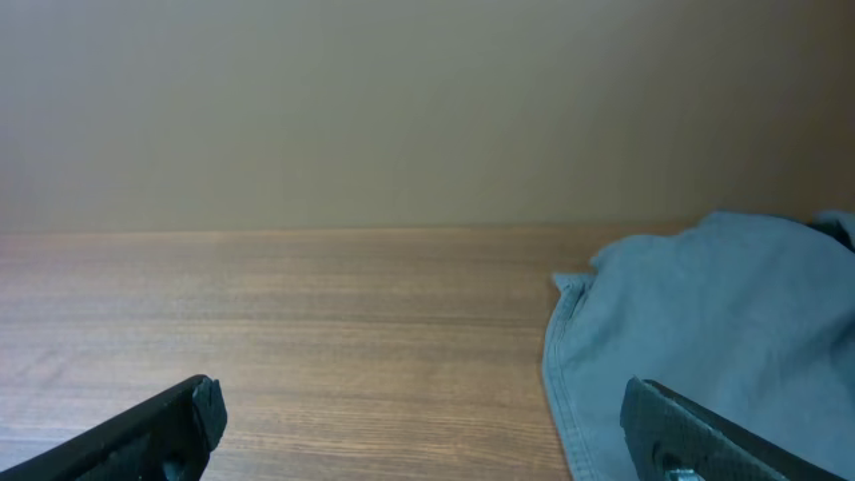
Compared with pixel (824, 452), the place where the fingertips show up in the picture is higher.
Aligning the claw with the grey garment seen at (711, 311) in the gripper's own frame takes 0.221 m to the right and 0.118 m down.
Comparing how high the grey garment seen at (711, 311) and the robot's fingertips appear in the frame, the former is higher.
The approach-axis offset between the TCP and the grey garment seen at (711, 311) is 0.209 m.
